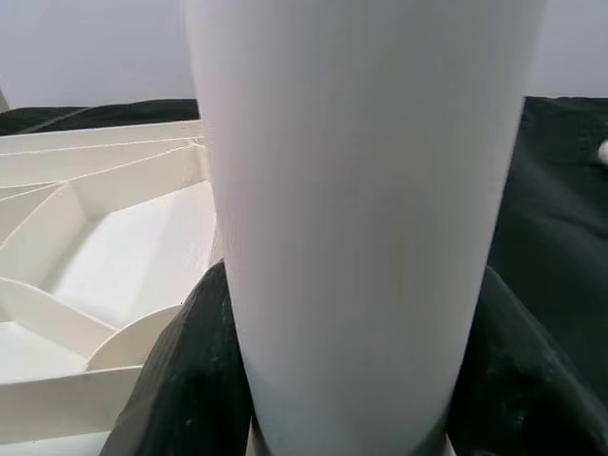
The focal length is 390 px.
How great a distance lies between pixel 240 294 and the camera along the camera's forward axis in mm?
60

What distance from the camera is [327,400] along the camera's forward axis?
58 mm

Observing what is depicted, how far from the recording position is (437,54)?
51 mm

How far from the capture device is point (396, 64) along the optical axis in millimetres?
51

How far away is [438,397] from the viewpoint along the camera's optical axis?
0.060 meters

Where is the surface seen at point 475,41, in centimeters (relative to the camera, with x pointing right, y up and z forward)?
(2.3, 2.4, 5.0)

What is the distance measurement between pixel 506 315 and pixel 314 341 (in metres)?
0.030

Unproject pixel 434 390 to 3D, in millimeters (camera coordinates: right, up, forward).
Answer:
(20, -26, 59)

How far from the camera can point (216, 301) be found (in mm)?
63

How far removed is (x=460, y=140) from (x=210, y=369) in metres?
0.050

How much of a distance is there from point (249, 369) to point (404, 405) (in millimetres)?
25

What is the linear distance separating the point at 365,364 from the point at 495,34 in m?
0.048

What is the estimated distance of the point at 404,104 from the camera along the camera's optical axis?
0.177ft

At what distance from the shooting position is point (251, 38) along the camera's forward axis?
0.170ft

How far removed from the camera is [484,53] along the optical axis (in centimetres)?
5.2

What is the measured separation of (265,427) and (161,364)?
2.1 centimetres

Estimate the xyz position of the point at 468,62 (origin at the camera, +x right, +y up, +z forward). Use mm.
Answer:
(22, 22, 52)
